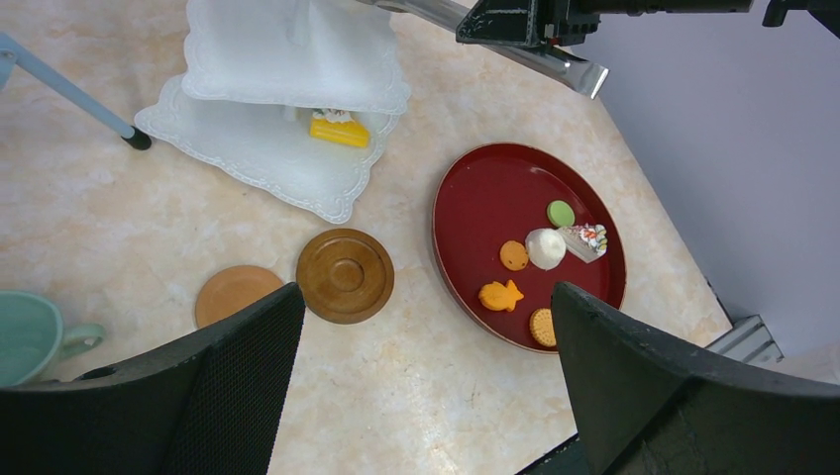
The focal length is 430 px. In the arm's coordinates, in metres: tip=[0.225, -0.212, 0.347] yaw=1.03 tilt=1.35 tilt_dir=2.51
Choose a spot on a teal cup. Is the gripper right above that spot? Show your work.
Teal cup: at (25, 337)
Spot straight below the gripper: (306, 394)
Error right in the picture ≈ -0.233 m
Error up in the picture ≈ 0.030 m
Picture right, in the arm's axes = (cos(yaw), sin(yaw)) = (cos(1.03), sin(1.03)) = (0.515, 0.857)
Picture up, in the arm's axes = (-sin(yaw), cos(yaw)) = (-0.857, 0.515)
Move = error right × picture right + error up × picture up = -0.233 × (0.515, 0.857) + 0.030 × (-0.857, 0.515) = (-0.146, -0.184) m
Goal = tip + move = (0.225, -0.212) + (-0.146, -0.184) = (0.079, -0.396) m
Length of the move = √((-0.146)² + (-0.184)²) = 0.235 m
Lined up (within 0.02 m)? 0.235 ≥ 0.02, so no
